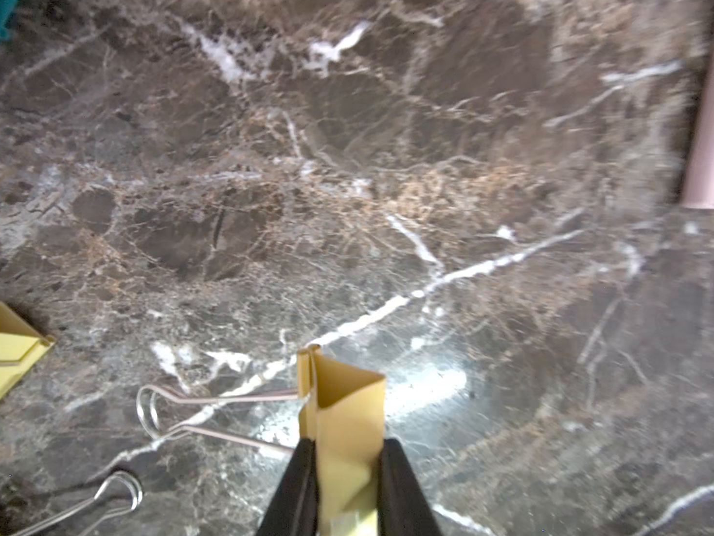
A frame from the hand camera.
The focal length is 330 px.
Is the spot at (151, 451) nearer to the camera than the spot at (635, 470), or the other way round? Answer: the spot at (151, 451)
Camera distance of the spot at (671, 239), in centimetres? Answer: 20.1cm
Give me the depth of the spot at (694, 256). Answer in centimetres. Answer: 20.7cm
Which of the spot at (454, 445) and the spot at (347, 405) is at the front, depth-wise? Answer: the spot at (347, 405)
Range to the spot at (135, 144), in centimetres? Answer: 13.3cm
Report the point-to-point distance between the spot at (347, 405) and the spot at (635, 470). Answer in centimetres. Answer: 26.9cm
